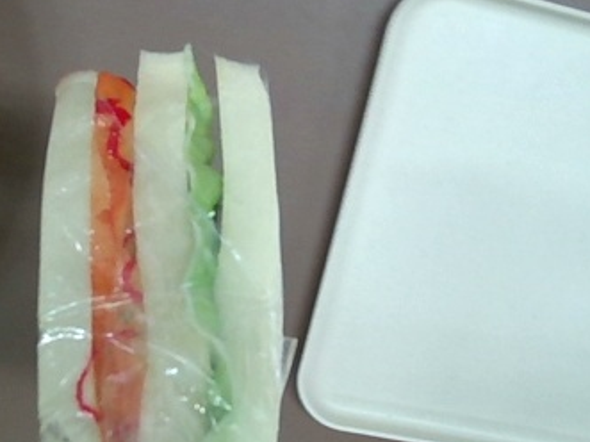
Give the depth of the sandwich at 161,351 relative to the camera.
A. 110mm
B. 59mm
A.
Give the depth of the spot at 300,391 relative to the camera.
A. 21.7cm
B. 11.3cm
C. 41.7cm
C.
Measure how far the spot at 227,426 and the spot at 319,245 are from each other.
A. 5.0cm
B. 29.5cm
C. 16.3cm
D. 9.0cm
B.
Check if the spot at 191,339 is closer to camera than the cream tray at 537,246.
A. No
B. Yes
B.
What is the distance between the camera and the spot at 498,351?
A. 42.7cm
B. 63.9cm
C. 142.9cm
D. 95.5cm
A.
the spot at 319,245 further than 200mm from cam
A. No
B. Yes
B.
